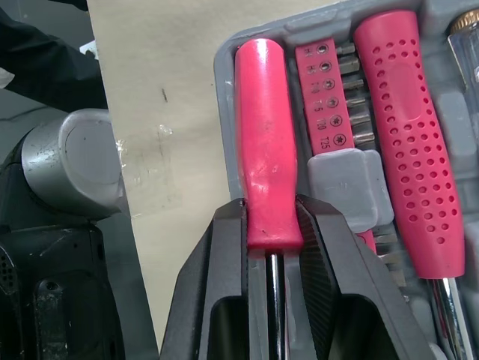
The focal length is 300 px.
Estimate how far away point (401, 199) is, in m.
0.108
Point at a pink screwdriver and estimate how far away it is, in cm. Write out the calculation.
Pixel: (263, 136)
Edges: (244, 201), (294, 197)
Size in pixels = √((294 - 244)² + (201 - 197)²) = 50 px
Physical size ≈ 1.6 cm
Distance from the camera = focal length × physical size / size in pixels = 300 × 1.6 / 50 = 9.6 cm
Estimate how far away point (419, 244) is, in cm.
10.5
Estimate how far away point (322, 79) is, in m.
0.119
